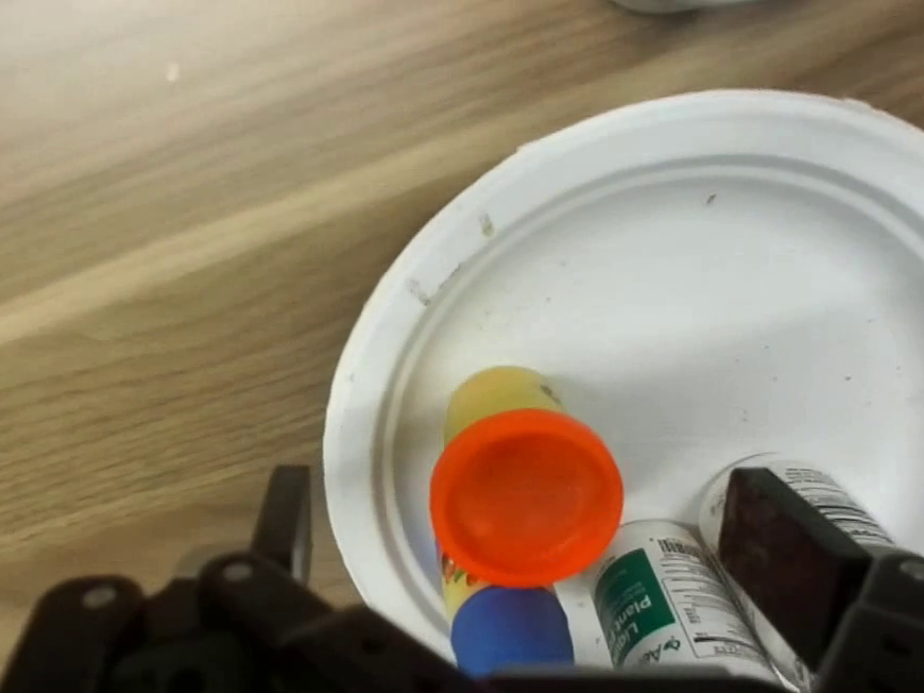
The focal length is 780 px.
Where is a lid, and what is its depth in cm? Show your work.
Pixel: (527, 490)
Edges: (430, 498), (622, 498)
Apparent size = 622 - 430 = 192 px
True size ~ 4.7 cm
Depth = focal length * true size / apparent size = 780 * 4.7 / 192 = 19.1 cm
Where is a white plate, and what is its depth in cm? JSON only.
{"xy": [758, 272], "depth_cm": 23.0}
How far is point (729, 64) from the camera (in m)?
0.210
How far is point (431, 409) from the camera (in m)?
0.248
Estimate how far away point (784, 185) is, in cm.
21.1
